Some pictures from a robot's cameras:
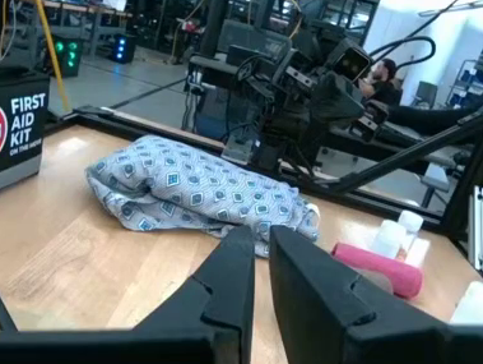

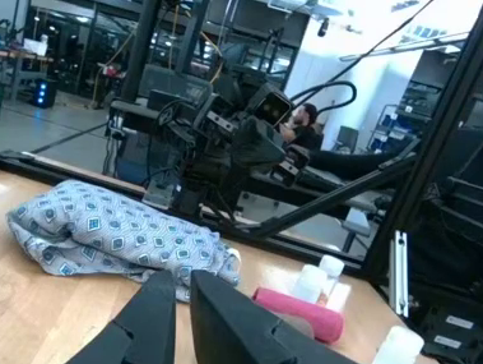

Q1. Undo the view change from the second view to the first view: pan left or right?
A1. right

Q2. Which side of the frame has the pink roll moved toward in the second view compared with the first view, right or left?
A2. left

